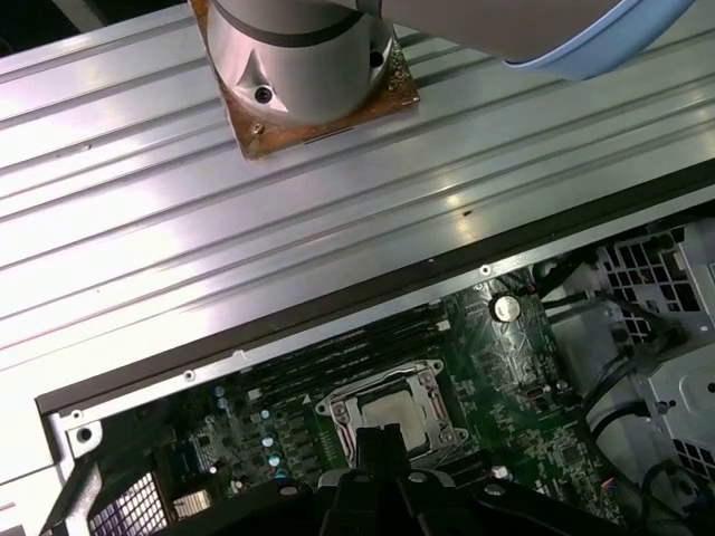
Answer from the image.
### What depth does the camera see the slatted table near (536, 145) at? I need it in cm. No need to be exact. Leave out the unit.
39

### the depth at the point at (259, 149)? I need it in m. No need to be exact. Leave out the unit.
0.37

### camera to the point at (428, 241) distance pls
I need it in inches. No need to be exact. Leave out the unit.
15

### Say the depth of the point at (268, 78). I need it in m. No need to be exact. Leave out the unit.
0.32

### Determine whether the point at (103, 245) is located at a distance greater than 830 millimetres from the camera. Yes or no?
No.

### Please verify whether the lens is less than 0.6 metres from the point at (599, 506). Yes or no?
Yes.

